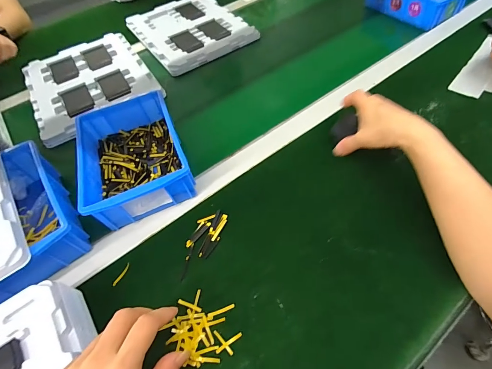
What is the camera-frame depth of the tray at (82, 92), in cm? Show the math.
Opposite edges: (34, 116), (145, 64)
Actual span parallel to the image plane ≈ 25.4 cm
Span in pixels = √((145 - 34)² + (116 - 64)²) = 123 px
Focal length ≈ 290 px
Distance = focal length × actual span / span in pixels = 290 × 25.4 / 123 = 59.9 cm
